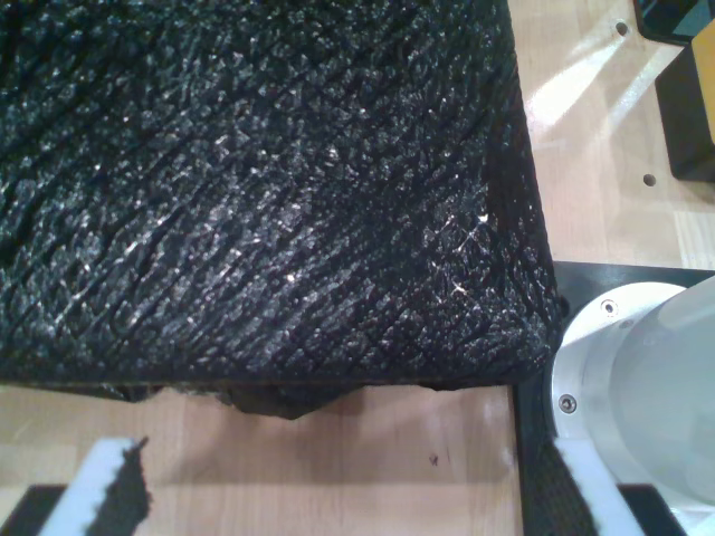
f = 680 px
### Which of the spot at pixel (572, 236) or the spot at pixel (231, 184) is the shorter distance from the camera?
The spot at pixel (231, 184)

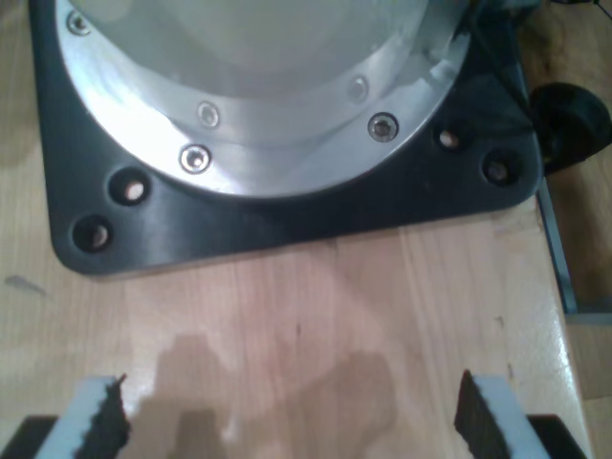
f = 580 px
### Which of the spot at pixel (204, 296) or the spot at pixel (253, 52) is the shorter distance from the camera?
The spot at pixel (253, 52)

